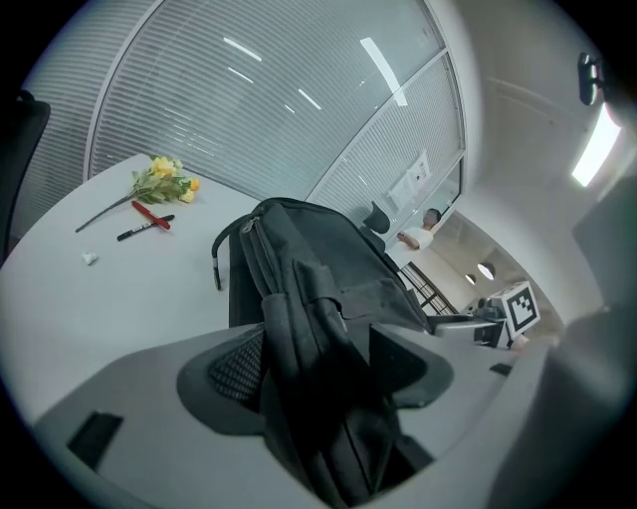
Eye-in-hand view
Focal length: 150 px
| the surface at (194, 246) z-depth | 25 centimeters |
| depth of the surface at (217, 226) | 34 centimeters |
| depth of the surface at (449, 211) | 183 centimeters |
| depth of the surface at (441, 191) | 150 centimeters |
